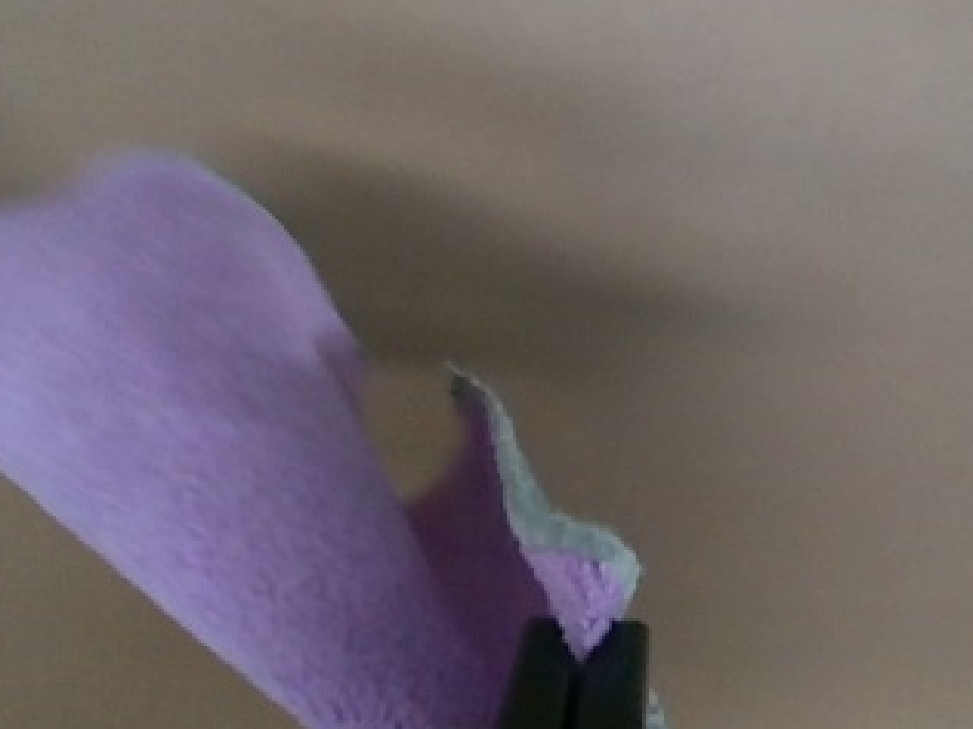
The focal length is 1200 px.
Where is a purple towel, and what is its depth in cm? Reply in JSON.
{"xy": [189, 424], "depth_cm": 19.0}
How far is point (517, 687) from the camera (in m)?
0.14
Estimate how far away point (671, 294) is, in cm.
55.5
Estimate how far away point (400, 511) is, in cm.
18.8
